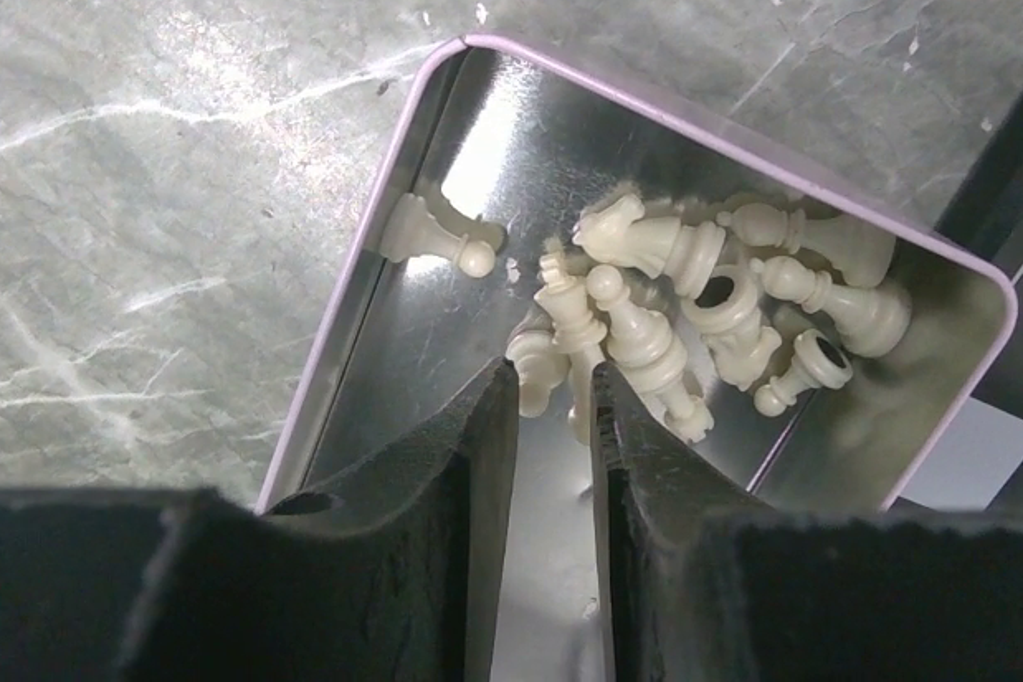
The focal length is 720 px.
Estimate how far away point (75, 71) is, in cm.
15.6
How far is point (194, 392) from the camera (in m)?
0.185
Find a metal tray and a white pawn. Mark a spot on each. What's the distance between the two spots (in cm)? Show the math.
Metal tray: at (528, 132), depth ~ 16.0 cm
White pawn: at (818, 369), depth ~ 16.8 cm
Offset across the image ~ 8.7 cm
Depth offset = 16.8 - 16.0 = 0.8 cm
Distance = sqrt(offset across the image**2 + depth offset**2) = sqrt(8.7**2 + 0.8**2) = 8.7 cm
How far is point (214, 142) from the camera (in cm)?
16.3
